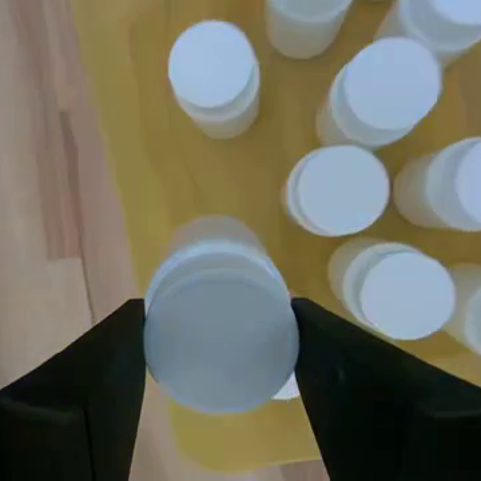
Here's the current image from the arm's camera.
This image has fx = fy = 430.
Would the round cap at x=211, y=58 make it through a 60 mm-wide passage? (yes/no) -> yes
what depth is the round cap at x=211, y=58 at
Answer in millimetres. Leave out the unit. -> 178
